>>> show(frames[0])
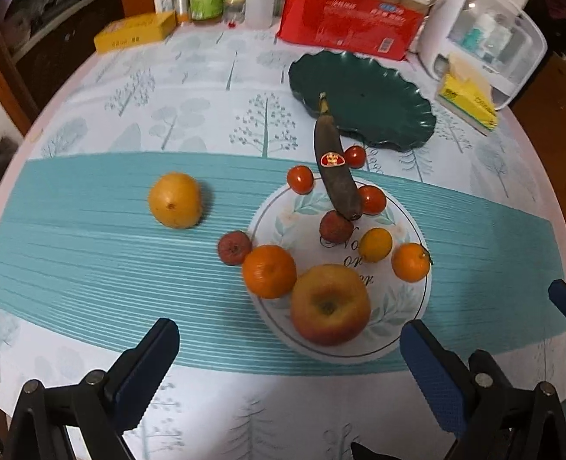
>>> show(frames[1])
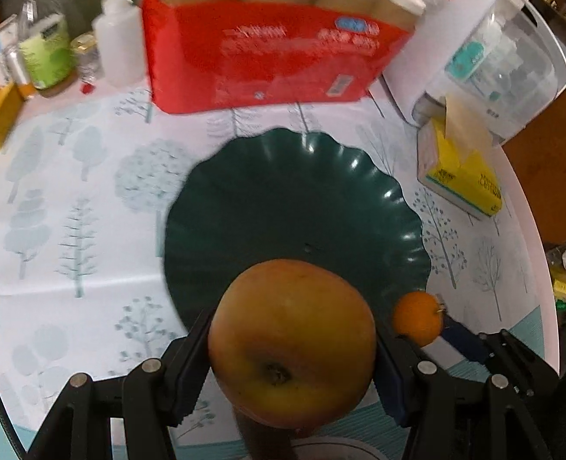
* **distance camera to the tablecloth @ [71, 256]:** 18.3 centimeters.
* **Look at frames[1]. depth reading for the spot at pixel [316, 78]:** 26.5 centimeters.
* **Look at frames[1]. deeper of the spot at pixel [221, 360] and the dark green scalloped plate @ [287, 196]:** The dark green scalloped plate @ [287, 196].
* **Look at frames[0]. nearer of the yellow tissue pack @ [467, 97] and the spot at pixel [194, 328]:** The spot at pixel [194, 328].
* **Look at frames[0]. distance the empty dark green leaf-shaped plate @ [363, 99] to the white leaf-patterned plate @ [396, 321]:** 32.2 centimeters.
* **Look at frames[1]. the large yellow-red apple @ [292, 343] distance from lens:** 6.9 centimeters.
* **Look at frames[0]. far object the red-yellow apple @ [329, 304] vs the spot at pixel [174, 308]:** The spot at pixel [174, 308].
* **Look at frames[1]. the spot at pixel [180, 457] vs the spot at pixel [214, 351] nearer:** The spot at pixel [214, 351].
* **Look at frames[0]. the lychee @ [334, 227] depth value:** 24.7 centimeters.
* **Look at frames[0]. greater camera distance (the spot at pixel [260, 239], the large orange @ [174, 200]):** The spot at pixel [260, 239].
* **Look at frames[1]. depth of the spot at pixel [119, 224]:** 20.6 centimeters.
